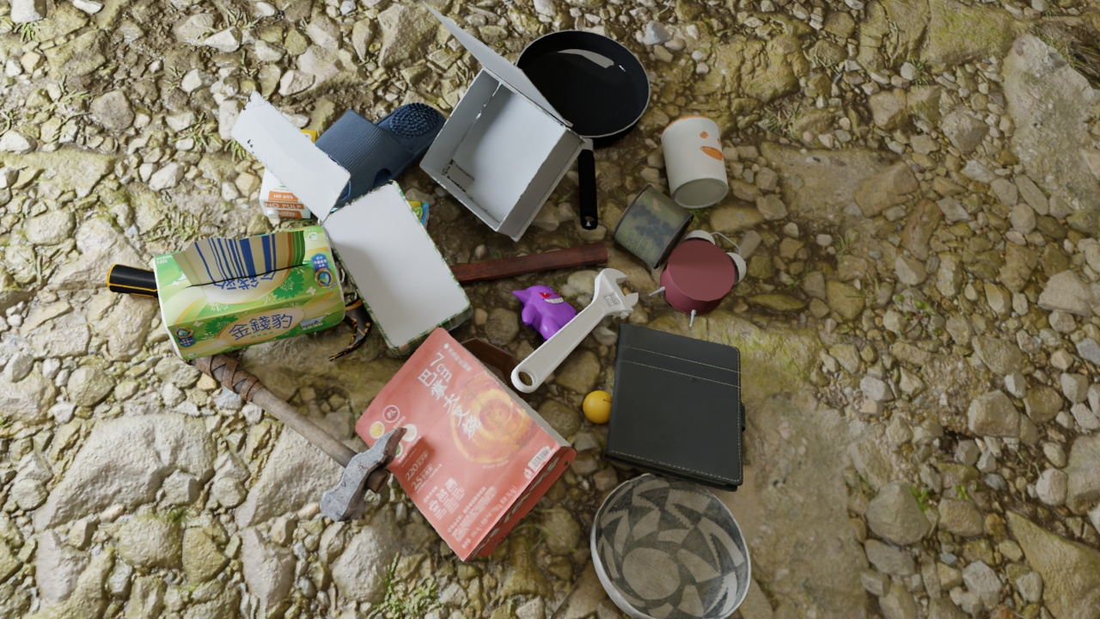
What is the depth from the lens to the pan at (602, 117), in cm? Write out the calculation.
Edge pixels: (524, 49), (596, 226)
Real span across the line of sight ≈ 27.8 cm
Span in the image = √((596 - 524)² + (226 - 49)²) = 191 px
Focal length ≈ 790 px
Depth = focal length × real span / span in the image = 790 × 27.8 / 191 = 115.0 cm
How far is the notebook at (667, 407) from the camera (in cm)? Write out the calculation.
Edge pixels: (674, 333), (674, 476)
Real span across the line of sight ≈ 17.4 cm
Span in the image = 476 - 333 = 143 px
Depth = focal length × real span / span in the image = 790 × 17.4 / 143 = 96.1 cm
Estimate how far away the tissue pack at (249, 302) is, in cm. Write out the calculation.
Edge pixels: (159, 308), (337, 268)
Real span across the line of sight ≈ 20.5 cm
Span in the image = √((337 - 159)² + (308 - 268)²) = 182 px
Depth = focal length × real span / span in the image = 790 × 20.5 / 182 = 89.0 cm
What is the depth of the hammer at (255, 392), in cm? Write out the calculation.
Edge pixels: (192, 362), (396, 447)
Real span across the line of sight ≈ 25.4 cm
Span in the image = √((396 - 192)² + (447 - 362)²) = 221 px
Depth = focal length × real span / span in the image = 790 × 25.4 / 221 = 90.8 cm
